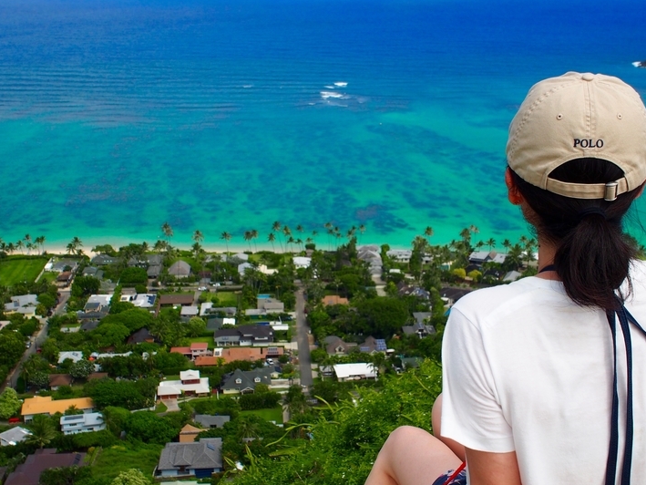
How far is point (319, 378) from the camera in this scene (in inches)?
667

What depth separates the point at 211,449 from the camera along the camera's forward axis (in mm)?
13849

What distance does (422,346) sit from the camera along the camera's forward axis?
17457 mm

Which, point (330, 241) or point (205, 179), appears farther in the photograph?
point (205, 179)

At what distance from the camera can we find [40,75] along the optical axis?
5326 cm

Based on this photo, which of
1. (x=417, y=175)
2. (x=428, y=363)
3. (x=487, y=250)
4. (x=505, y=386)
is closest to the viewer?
(x=505, y=386)

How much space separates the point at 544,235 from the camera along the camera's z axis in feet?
4.31

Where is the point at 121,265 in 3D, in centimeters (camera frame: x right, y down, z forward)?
(-593, 69, 2315)

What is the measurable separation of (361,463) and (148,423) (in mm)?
12472

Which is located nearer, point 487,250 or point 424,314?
point 424,314

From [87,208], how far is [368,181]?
10.4 meters

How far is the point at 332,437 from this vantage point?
396 cm

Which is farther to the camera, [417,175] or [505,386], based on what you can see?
[417,175]

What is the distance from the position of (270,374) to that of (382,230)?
9.75 meters

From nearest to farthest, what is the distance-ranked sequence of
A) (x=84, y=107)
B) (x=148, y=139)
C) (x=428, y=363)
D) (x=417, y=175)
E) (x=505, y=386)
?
(x=505, y=386) < (x=428, y=363) < (x=417, y=175) < (x=148, y=139) < (x=84, y=107)

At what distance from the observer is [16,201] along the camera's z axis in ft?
95.8

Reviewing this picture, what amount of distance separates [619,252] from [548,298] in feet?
0.44

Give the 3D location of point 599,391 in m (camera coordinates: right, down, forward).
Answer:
(0.43, 0.23, 1.21)

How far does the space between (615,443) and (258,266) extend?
22.0 meters

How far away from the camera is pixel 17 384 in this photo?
678 inches

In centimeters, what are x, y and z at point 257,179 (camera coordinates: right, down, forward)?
(-258, -248, 3097)

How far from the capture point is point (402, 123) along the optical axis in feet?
127

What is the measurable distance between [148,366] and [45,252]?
30.1ft
